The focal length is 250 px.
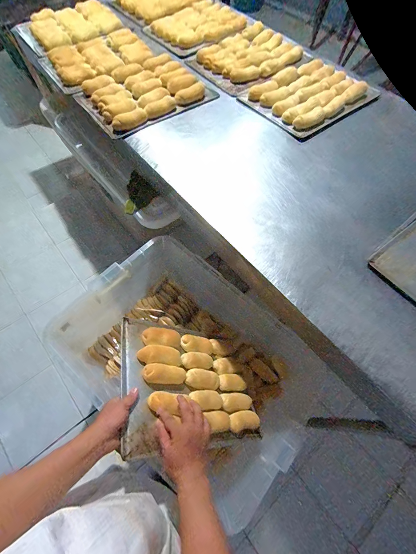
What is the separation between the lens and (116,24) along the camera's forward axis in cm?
122.3

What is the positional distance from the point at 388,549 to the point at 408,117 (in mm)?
1215

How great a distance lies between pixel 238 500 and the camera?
68.2 centimetres

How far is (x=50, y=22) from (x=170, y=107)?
0.893 metres

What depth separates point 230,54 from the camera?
104.0 cm

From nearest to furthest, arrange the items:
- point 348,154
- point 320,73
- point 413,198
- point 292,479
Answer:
point 292,479, point 413,198, point 348,154, point 320,73

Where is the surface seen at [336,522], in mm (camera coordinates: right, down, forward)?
(276, 527, 536)

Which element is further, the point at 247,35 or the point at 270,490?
the point at 247,35

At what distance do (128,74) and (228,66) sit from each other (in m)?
0.406

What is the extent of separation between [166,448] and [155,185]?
2.711ft

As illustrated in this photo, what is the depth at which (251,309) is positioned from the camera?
998mm

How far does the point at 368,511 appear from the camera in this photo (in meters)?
0.518

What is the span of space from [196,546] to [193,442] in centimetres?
14.3

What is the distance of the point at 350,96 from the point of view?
0.937 metres

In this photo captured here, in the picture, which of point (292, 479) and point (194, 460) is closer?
point (194, 460)

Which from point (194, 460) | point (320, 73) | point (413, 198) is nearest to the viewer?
point (194, 460)

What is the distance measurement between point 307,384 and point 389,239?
490 mm

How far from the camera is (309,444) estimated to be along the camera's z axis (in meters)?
0.687

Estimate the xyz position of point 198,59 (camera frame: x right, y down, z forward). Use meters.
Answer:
(-0.038, -0.917, 1.054)

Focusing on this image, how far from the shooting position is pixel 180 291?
1.058m

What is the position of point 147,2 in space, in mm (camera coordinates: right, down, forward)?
(-316, -1431, 1304)

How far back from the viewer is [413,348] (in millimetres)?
528

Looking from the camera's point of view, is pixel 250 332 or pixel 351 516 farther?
pixel 250 332
